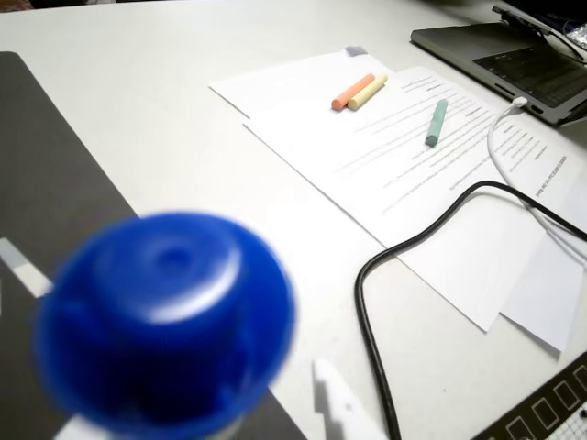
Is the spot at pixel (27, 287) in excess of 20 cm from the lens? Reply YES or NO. NO
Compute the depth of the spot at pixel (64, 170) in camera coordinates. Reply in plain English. The camera depth at the spot at pixel (64, 170) is 16.6 cm.
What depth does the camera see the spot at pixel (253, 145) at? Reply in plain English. From the lens, the spot at pixel (253, 145) is about 21.1 cm away.
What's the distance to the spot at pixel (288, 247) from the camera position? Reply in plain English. The spot at pixel (288, 247) has a depth from the camera of 16.7 cm.
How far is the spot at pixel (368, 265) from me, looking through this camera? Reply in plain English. By my estimate, the spot at pixel (368, 265) is 16.6 cm from the camera.
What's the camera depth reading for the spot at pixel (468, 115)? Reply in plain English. The spot at pixel (468, 115) is at a depth of 31.0 cm.
